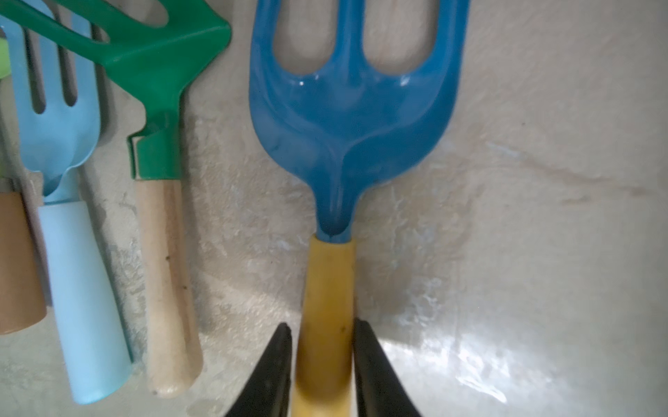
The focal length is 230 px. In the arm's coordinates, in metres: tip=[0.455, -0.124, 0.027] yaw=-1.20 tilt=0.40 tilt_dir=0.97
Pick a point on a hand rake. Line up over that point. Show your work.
Hand rake: pixel (333, 223)
Going straight down, the gripper lands at: (325, 334)
Error right in the image ≈ 0.005 m
Error up in the image ≈ 0.045 m
Image right, in the arm's axes = (cos(yaw), sin(yaw)) = (cos(-1.20), sin(-1.20)) = (0.362, -0.932)
Image up, in the arm's axes = (-sin(yaw), cos(yaw)) = (0.932, 0.362)
Move = error right × image right + error up × image up = 0.005 × (0.362, -0.932) + 0.045 × (0.932, 0.362) = (0.044, 0.012) m
Target = tip + move = (0.455, -0.124) + (0.044, 0.012) = (0.499, -0.112) m
Distance to move = √(0.044² + 0.012²) = 0.046 m
Lined up to begin with (within 0.02 m)? 0.046 ≥ 0.02, so no
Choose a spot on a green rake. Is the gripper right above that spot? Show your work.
Green rake: pixel (155, 90)
Going straight down, the gripper lands at: (325, 334)
Error right in the image ≈ -0.072 m
Error up in the image ≈ 0.093 m
Image right, in the arm's axes = (cos(yaw), sin(yaw)) = (cos(-1.20), sin(-1.20)) = (0.362, -0.932)
Image up, in the arm's axes = (-sin(yaw), cos(yaw)) = (0.932, 0.362)
Move = error right × image right + error up × image up = -0.072 × (0.362, -0.932) + 0.093 × (0.932, 0.362) = (0.061, 0.101) m
Target = tip + move = (0.455, -0.124) + (0.061, 0.101) = (0.516, -0.023) m
Distance to move = √(0.061² + 0.101²) = 0.118 m
Lined up (within 0.02 m)? 0.118 ≥ 0.02, so no
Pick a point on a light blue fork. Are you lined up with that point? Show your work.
Light blue fork: pixel (65, 180)
Going straight down, the gripper lands at: (325, 334)
Error right in the image ≈ -0.131 m
Error up in the image ≈ 0.058 m
Image right, in the arm's axes = (cos(yaw), sin(yaw)) = (cos(-1.20), sin(-1.20)) = (0.362, -0.932)
Image up, in the arm's axes = (-sin(yaw), cos(yaw)) = (0.932, 0.362)
Move = error right × image right + error up × image up = -0.131 × (0.362, -0.932) + 0.058 × (0.932, 0.362) = (0.007, 0.143) m
Target = tip + move = (0.455, -0.124) + (0.007, 0.143) = (0.462, 0.019) m
Distance to move = √(0.007² + 0.143²) = 0.143 m
Lined up (within 0.02 m)? 0.143 ≥ 0.02, so no
